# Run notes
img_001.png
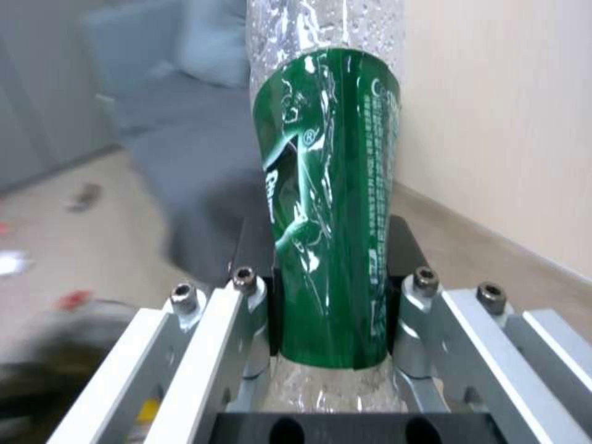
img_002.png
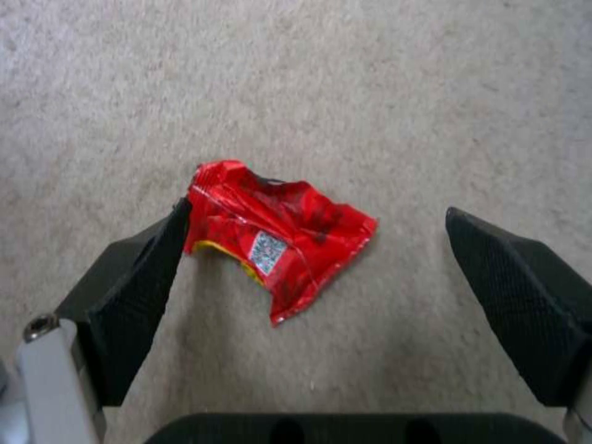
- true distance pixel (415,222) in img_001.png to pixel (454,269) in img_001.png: 0.182 metres
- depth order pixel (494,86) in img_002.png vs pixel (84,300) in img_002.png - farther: pixel (494,86) in img_002.png
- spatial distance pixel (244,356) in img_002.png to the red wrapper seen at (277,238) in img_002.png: 0.039 metres
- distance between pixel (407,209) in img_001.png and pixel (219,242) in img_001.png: 0.641 metres
